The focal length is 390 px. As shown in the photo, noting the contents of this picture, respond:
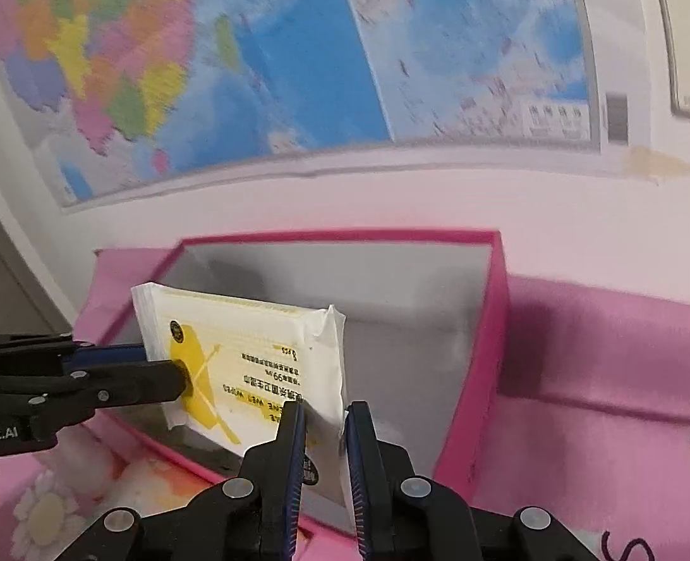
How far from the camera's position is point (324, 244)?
0.900 feet

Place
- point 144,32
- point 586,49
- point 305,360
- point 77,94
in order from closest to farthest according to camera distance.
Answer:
point 305,360 → point 586,49 → point 144,32 → point 77,94

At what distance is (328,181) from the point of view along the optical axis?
29.6 centimetres

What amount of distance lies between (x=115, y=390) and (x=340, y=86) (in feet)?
0.719

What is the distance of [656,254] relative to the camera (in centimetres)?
18.7

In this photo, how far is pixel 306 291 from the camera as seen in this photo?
324mm

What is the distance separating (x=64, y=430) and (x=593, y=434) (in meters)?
0.339

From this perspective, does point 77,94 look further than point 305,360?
Yes

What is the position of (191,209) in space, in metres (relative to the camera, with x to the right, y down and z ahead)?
(-0.172, -0.083, 0.413)

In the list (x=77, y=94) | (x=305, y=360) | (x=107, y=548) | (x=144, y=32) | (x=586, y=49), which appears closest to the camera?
(x=107, y=548)

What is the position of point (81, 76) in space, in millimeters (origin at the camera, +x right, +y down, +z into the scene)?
(-316, -260, 349)

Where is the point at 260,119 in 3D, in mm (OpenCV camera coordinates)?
(-65, -128, 284)

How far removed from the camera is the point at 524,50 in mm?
165

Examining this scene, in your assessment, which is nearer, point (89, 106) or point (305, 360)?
point (305, 360)

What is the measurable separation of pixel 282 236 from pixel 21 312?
1.436m

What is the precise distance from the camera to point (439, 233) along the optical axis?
22.6 cm

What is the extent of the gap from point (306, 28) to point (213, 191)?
0.679 ft

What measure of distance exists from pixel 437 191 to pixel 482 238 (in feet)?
0.186

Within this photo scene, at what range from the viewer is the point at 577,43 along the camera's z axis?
0.481 feet

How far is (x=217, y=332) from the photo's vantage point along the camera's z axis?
0.449ft

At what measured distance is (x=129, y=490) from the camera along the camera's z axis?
0.639 feet

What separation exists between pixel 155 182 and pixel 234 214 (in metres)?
0.127
